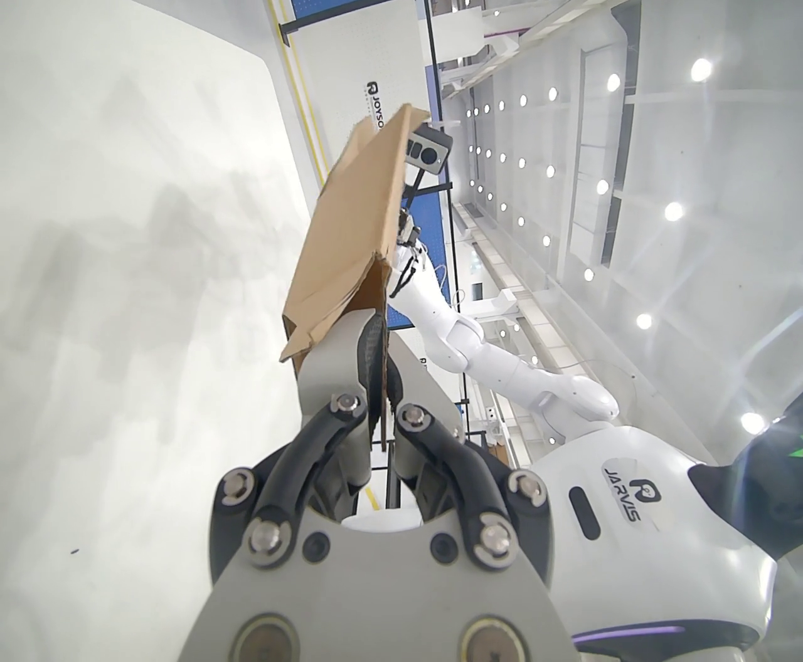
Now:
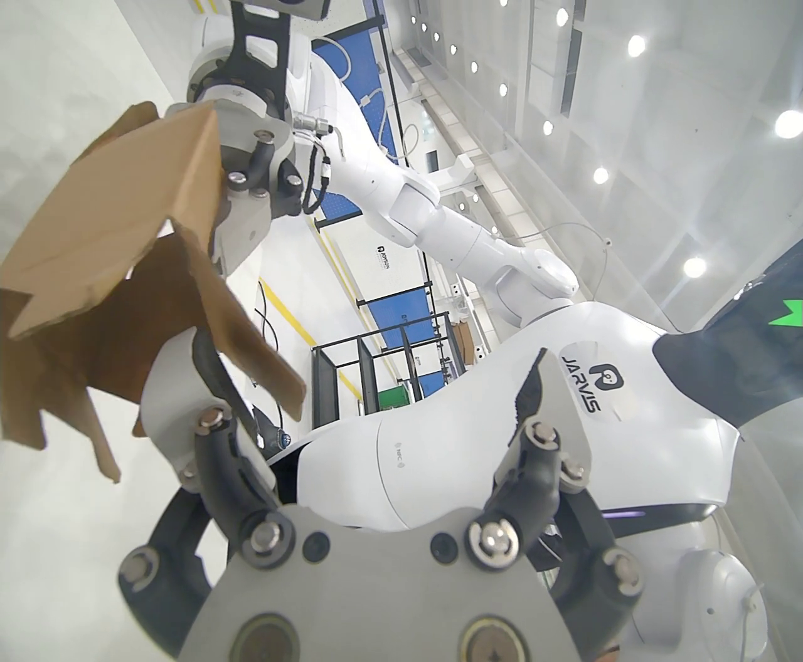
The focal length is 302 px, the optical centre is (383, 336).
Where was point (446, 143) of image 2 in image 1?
[492, 278]
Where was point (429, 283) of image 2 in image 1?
[465, 401]
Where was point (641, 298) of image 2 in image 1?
[695, 449]
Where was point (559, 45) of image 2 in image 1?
[600, 209]
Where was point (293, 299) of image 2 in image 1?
hidden
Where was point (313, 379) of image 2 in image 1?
hidden
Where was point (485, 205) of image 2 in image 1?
[526, 335]
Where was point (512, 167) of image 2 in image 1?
[554, 304]
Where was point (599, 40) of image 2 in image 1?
[636, 208]
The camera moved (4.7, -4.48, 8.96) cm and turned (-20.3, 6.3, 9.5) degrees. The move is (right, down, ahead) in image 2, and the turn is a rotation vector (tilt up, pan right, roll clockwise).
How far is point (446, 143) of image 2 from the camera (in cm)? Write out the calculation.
Match in image 1: (492, 278)
Lens distortion: small
Corrected for the turn = (492, 278) rotated by (20.3, -6.3, -9.5) degrees = (448, 140)
Parallax in y = 140 − 143 = -3 px, too small to triangulate
Depth ≈ 534.1 cm
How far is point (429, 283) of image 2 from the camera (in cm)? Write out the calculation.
Match in image 1: (465, 401)
Lens distortion: small
Corrected for the turn = (465, 401) rotated by (20.3, -6.3, -9.5) degrees = (430, 282)
Parallax in x = 430 − 429 = 1 px, too small to triangulate
Depth ≈ 403.6 cm
